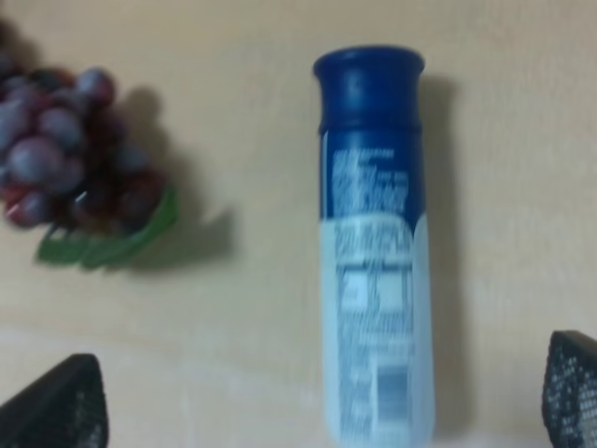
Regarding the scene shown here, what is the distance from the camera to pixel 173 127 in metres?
0.300

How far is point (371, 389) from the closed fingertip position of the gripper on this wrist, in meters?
0.126

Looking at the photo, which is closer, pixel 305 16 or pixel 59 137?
pixel 59 137

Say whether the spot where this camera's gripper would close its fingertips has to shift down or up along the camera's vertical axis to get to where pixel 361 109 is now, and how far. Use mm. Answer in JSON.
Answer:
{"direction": "up", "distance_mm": 77}

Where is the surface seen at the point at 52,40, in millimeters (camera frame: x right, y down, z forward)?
(-133, -99, 307)

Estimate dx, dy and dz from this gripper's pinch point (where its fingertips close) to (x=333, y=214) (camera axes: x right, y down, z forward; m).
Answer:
(0.011, -0.034, 0.123)

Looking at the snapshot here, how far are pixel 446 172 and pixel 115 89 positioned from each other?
0.167 m

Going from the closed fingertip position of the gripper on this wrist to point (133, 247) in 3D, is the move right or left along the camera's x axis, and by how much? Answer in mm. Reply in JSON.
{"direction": "left", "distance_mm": 81}

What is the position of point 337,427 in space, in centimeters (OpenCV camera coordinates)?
(1.6, 8.8, 24.7)

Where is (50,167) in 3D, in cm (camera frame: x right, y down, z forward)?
(-10.3, -2.4, 23.6)

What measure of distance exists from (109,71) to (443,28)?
17.3 cm

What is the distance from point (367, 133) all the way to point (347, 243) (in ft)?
0.151

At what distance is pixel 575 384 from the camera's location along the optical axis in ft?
0.363

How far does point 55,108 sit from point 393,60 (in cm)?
14.4

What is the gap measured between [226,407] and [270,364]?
3.3 centimetres

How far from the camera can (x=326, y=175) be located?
0.246m

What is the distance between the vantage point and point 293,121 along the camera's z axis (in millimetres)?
292

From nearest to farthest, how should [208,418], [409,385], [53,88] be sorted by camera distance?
[409,385] → [53,88] → [208,418]

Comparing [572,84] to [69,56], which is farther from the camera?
[69,56]

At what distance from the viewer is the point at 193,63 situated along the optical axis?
29.8 cm

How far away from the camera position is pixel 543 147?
0.276m

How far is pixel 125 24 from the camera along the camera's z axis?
30.3cm

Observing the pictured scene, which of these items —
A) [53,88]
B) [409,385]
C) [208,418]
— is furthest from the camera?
[208,418]

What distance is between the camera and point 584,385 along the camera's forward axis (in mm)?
107

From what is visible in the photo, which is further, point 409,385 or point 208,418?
point 208,418

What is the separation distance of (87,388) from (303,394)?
0.614 ft

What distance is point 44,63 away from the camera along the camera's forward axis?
307 millimetres
